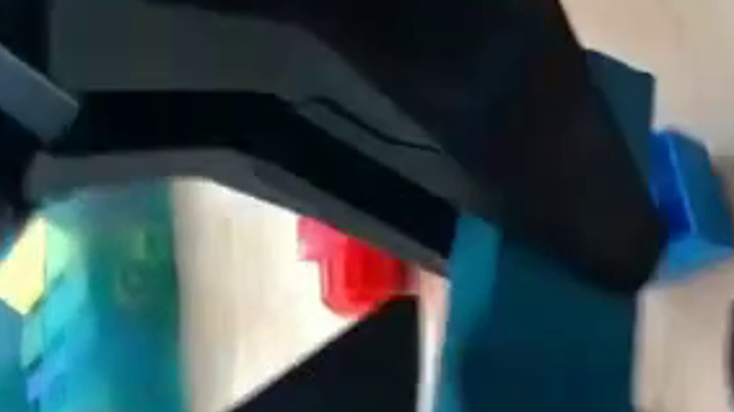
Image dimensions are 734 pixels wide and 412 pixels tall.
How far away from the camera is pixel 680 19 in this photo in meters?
0.234

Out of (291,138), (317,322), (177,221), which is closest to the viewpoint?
(291,138)

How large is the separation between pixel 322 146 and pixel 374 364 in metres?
0.043

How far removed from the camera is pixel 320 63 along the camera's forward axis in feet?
0.292

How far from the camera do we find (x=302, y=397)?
77mm

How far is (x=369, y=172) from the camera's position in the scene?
12.1 cm

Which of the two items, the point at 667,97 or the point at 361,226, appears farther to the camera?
the point at 667,97

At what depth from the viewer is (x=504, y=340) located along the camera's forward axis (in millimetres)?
103

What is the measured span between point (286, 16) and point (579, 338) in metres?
0.055

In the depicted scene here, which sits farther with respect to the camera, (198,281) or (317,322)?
(198,281)

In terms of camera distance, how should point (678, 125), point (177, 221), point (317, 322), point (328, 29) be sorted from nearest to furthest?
point (328, 29)
point (678, 125)
point (317, 322)
point (177, 221)

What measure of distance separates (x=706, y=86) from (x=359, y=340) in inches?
6.67

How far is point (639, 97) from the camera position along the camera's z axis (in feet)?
0.423

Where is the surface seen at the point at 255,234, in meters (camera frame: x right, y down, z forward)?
(-0.050, 0.013, 0.406)

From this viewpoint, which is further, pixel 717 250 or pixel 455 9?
pixel 717 250

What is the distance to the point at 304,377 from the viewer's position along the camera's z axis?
0.268 feet

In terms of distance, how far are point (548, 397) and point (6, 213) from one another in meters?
0.096

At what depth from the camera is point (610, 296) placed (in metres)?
0.109

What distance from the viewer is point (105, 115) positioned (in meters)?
0.115

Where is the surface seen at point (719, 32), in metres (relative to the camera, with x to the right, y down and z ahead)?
(0.098, -0.049, 0.222)

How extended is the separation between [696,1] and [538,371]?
168 millimetres

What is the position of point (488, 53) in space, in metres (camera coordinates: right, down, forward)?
(0.015, -0.018, 0.098)
